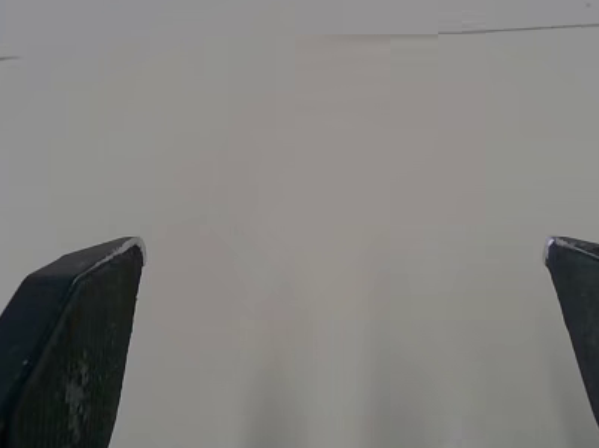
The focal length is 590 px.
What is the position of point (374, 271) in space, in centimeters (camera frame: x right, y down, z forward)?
(2.3, 1.4, 18.0)

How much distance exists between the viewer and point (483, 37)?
275mm

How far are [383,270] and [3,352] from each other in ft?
0.43

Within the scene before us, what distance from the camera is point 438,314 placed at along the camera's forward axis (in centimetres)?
16.7

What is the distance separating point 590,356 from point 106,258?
0.07 metres

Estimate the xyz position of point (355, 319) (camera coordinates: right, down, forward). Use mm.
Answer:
(16, 27, 170)

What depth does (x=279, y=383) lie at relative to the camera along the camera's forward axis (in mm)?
159

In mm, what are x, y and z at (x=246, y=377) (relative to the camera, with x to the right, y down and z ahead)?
(-14, 41, 160)

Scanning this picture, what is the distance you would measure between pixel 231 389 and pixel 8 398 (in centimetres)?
10.4

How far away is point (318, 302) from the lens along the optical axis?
0.573 ft

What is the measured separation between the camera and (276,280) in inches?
7.13

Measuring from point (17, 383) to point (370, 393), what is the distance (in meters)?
0.11

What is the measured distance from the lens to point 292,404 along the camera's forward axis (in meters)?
0.15

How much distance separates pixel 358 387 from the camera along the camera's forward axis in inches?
6.14

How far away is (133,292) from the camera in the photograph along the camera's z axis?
0.10 meters

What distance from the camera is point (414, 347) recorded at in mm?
161
